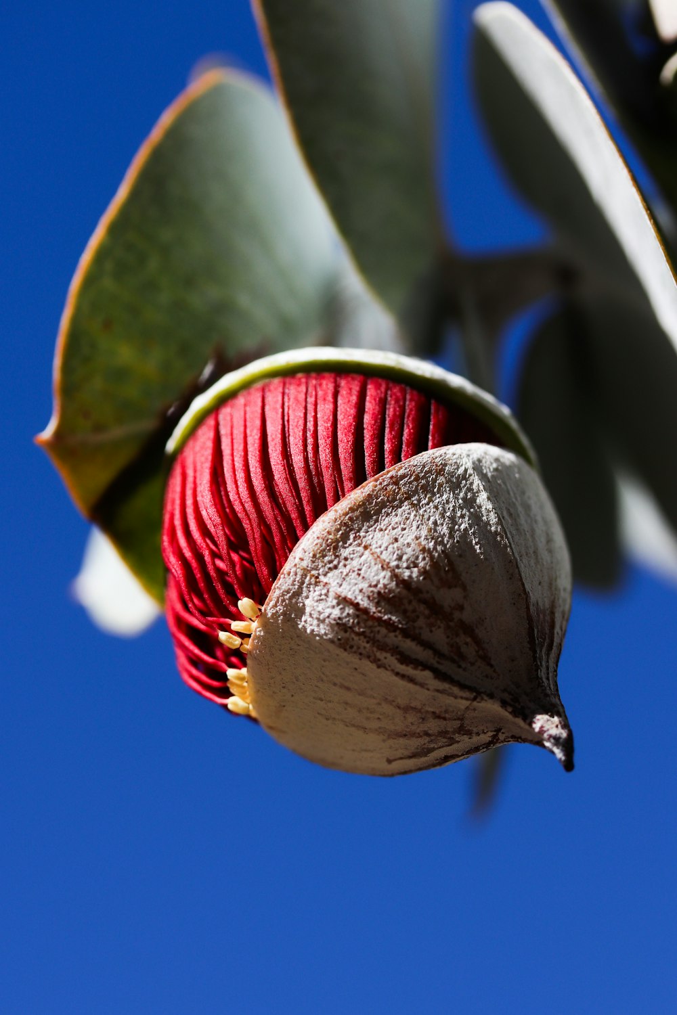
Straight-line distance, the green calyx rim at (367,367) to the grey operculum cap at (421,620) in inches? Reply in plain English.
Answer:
Straight-line distance, the green calyx rim at (367,367) to the grey operculum cap at (421,620): 1.1in.
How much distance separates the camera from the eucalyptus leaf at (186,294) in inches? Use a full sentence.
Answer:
Looking through the camera, the eucalyptus leaf at (186,294) is about 8.1in away.
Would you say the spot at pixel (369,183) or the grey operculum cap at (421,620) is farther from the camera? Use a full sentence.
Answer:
Depth comparison of the spot at pixel (369,183) and the grey operculum cap at (421,620): the farther is the spot at pixel (369,183).
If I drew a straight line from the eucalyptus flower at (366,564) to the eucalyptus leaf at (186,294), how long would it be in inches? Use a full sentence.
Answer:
In the real scene, the eucalyptus flower at (366,564) and the eucalyptus leaf at (186,294) are separated by 2.0in, point to point.
